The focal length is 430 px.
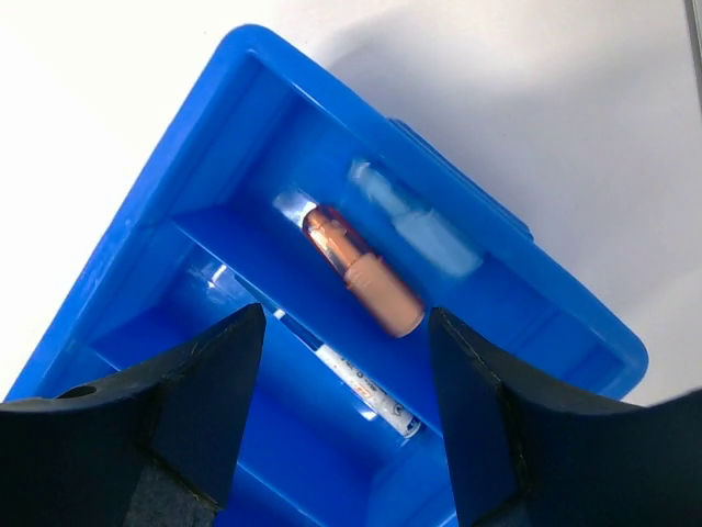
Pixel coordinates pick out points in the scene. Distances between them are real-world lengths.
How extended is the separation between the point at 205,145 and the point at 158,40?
107 millimetres

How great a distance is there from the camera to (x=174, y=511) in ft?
0.271

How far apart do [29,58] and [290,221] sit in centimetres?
17.8

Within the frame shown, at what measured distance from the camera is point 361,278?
0.229 m

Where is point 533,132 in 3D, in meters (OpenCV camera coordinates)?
(0.090, -0.066, 0.222)

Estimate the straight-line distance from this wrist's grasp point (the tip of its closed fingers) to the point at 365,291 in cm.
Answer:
8.0

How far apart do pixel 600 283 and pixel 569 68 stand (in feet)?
0.376

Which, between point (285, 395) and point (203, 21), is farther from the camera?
point (285, 395)

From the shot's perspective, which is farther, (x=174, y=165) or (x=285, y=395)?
(x=285, y=395)

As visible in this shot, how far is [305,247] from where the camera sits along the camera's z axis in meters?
0.244

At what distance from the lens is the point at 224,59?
0.152 meters

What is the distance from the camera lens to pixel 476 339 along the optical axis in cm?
11.0

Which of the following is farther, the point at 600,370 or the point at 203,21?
the point at 203,21

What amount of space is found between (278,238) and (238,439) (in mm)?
139

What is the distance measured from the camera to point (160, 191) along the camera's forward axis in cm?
16.9

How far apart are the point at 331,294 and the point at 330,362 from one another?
0.041 m

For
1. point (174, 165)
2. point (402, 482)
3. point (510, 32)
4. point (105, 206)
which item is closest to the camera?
point (174, 165)

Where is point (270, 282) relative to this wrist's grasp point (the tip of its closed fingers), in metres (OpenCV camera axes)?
(-0.037, -0.008, 0.057)

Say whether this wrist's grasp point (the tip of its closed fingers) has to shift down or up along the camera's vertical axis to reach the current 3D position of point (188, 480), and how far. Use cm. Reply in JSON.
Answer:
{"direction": "down", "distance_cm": 2.6}

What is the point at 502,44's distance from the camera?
214 millimetres

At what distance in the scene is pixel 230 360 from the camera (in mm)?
115

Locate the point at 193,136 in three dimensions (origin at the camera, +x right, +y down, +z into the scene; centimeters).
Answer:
(-6.3, -4.7, 16.2)

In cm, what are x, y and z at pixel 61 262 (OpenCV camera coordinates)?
(-19.2, 0.2, 27.3)

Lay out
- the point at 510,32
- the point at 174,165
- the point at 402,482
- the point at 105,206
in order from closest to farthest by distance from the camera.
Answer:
the point at 174,165
the point at 510,32
the point at 402,482
the point at 105,206

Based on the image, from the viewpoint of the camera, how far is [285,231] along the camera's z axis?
245mm

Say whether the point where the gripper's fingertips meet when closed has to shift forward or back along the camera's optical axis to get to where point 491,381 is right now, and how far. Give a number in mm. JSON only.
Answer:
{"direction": "back", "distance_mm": 66}

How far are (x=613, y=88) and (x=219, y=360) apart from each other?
8.78 inches
